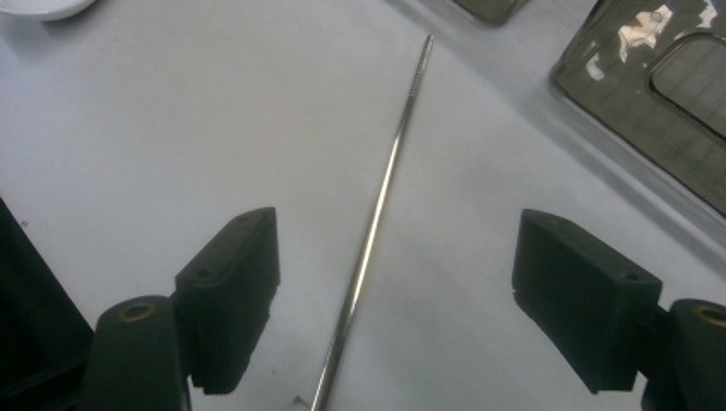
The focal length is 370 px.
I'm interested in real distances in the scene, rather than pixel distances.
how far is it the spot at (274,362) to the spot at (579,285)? ~11.9 centimetres
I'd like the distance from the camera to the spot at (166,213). ~17.0 centimetres
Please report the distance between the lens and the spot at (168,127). ~18.4 centimetres
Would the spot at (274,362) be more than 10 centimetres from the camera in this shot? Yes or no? yes
